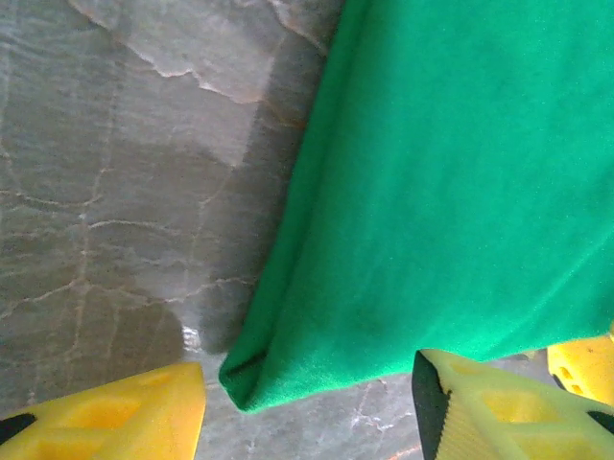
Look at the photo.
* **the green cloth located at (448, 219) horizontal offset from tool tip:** 0.04 m to the right.
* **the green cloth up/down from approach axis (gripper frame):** 0.02 m up.
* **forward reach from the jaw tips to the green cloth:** 0.04 m.
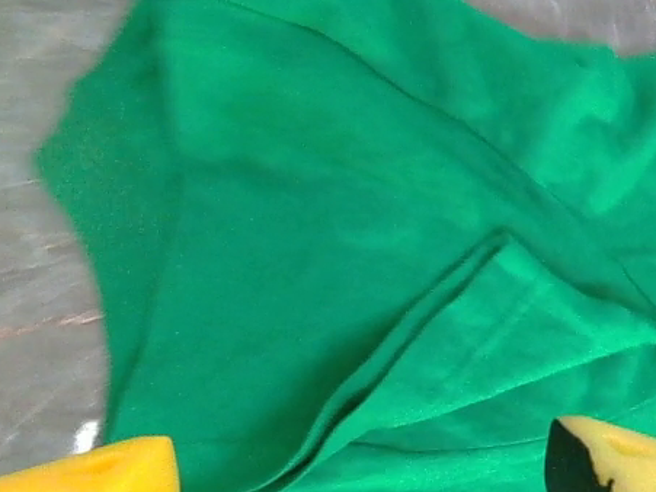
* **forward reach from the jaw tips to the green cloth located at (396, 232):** 0.11 m.
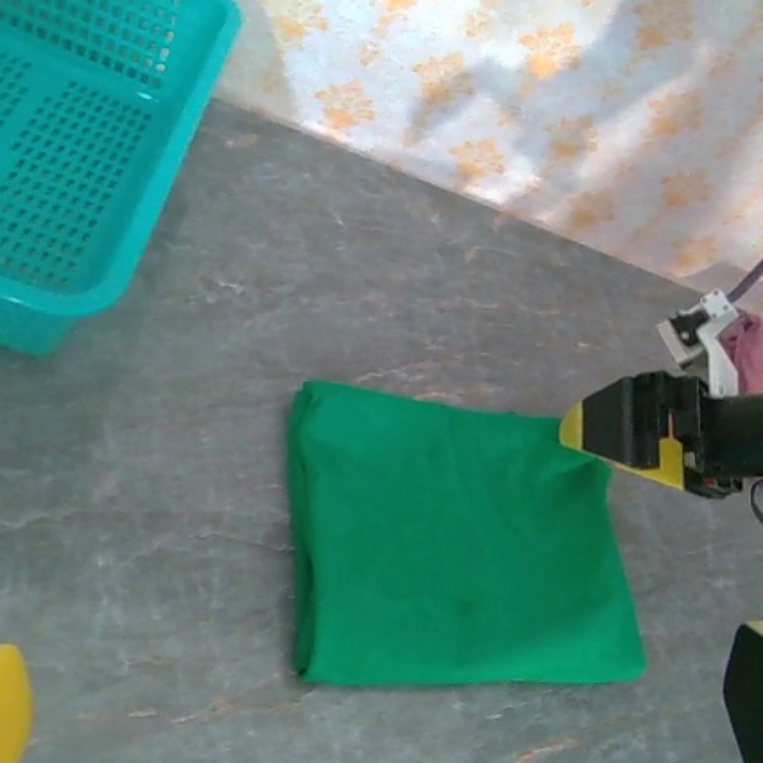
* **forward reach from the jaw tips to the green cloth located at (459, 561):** 0.32 m.
